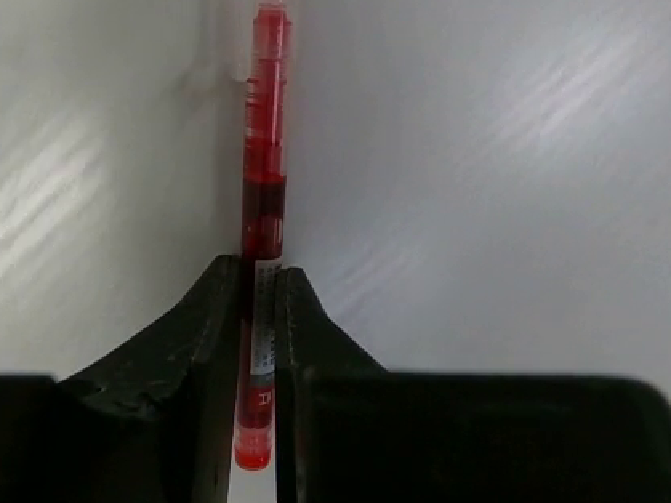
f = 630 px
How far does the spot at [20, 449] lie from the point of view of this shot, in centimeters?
About 3.2 centimeters
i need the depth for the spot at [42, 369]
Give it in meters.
About 0.151 meters
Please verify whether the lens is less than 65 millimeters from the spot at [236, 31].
No
